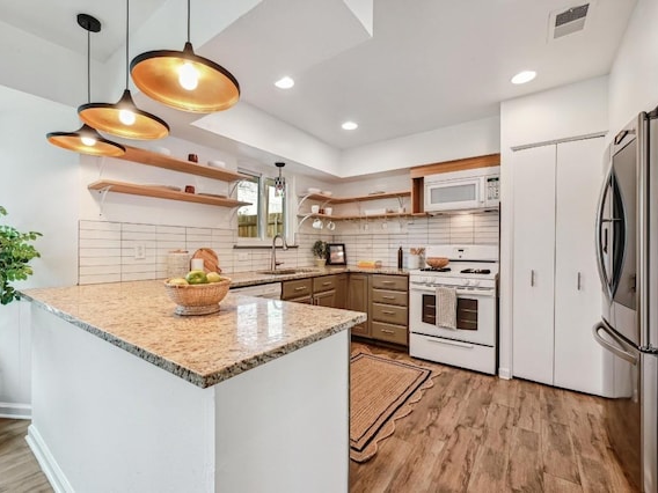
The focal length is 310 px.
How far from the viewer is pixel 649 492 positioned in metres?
1.44

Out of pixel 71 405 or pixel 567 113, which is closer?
pixel 71 405

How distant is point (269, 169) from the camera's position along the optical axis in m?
3.74

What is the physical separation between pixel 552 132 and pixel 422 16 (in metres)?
1.61

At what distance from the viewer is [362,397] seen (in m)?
2.43

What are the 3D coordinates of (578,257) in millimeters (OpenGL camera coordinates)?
(1980, -88, -2595)

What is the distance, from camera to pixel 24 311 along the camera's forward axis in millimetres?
2171

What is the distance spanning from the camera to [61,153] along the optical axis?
2.14m

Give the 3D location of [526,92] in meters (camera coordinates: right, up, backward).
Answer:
(1.68, 1.32, -2.75)

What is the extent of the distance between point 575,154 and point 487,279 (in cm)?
121

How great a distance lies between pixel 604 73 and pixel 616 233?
159cm

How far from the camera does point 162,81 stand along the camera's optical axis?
3.62 feet

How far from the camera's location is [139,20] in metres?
1.82

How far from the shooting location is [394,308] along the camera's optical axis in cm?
352

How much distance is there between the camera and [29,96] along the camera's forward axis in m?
1.92

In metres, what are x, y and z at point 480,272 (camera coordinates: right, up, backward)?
(1.50, -0.26, -3.21)

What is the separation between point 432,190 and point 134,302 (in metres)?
3.11

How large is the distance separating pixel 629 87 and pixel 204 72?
2423 mm

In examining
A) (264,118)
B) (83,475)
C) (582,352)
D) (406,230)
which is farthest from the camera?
(406,230)

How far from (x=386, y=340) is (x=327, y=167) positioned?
2255 mm

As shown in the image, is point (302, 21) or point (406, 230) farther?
point (406, 230)

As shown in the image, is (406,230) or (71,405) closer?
(71,405)

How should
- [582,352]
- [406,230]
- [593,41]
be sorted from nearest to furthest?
1. [593,41]
2. [582,352]
3. [406,230]
